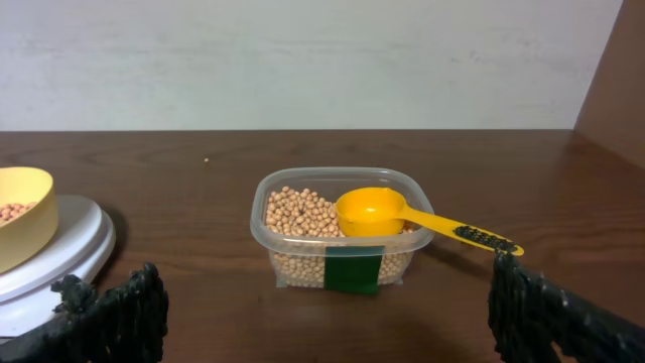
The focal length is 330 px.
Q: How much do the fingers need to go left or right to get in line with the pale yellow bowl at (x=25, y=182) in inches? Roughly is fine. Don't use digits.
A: Left: eleven inches
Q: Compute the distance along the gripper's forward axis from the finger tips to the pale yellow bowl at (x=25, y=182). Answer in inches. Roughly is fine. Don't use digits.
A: Eight inches
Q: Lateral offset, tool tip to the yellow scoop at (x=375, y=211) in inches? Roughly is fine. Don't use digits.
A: Right: two inches
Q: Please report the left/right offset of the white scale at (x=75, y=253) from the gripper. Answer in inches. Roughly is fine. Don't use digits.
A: Left: eight inches
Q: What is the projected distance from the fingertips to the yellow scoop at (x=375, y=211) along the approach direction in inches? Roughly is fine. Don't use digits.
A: Eight inches
